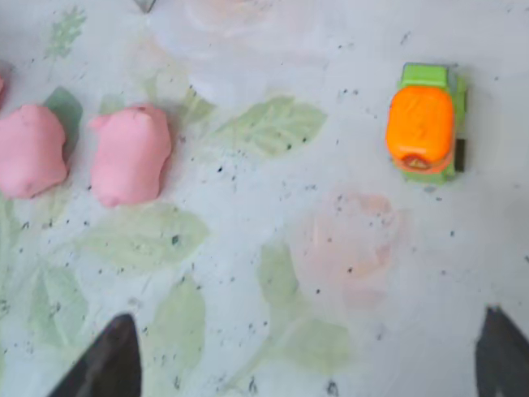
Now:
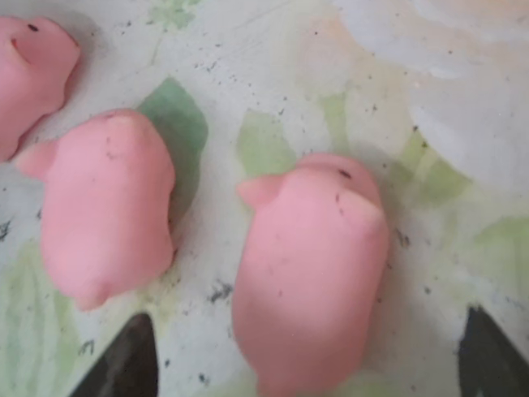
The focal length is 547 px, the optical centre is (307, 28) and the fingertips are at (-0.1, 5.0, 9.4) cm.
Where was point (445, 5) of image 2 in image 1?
[209, 20]
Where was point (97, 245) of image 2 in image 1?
[22, 167]
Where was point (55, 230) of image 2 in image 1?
out of view
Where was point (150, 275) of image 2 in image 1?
[54, 181]
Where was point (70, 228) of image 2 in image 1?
[7, 163]
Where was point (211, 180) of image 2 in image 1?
[85, 133]
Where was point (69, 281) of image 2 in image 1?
[9, 186]
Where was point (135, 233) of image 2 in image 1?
[42, 158]
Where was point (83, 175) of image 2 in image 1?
[11, 135]
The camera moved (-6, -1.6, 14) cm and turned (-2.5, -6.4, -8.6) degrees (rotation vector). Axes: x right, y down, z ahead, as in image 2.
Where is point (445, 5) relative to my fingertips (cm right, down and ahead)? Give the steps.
In image 1: (209, 20)
Lens distortion: small
Without the rotation = (209, 20) rotated by (2.5, 6.4, 8.6) degrees = (275, -13)
Shift in x = 275 - 445 = -170 px
Pixels from centre = 275 - 307 = -32 px
Depth = (focal length * move right - pixels from centre * move ahead) / shift = (547 * (-6) - (-32) * 14) / (-170) = (-3282 - (-448)) / (-170) = -2834 / (-170) = 16.7 cm
Right of the camera = (x - centre x) * depth / focal length = (445 - 307) * 16.7 / 547 = 4.2 cm
Down from the camera = (y - centre y) * depth / focal length = (5 - 28) * 16.7 / 547 = -0.7 cm
From the fingertips = (right, down, depth) - fingertips = (4.2, -0.7, 16.7) - (-0.1, 5.0, 9.4) = (4.3, -5.7, 7.3) cm
Would closing now pinch that exact spot? no
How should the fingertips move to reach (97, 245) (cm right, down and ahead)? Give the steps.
In image 1: (22, 167)
Lens distortion: small
Without the rotation = (22, 167) rotated by (2.5, 6.4, 8.6) degrees = (83, 99)
Shift in y = 99 - 245 = -146 px
Pixels from centre = 99 - 28 = 71 px
Depth = (focal length * move down - pixels from centre * move ahead) / shift = (547 * (-1.6) - 71 * 14) / (-146) = (-875.2 - 994) / (-146) = -1869.2 / (-146) = 12.8 cm
Right of the camera ≈ -4.9 cm
Down from the camera ≈ 4.7 cm
From the fingertips = (right, down, depth) - fingertips = (-4.9, 4.7, 12.8) - (-0.1, 5.0, 9.4) = (-4.8, -0.3, 3.4) cm
Would closing now pinch that exact spot? no
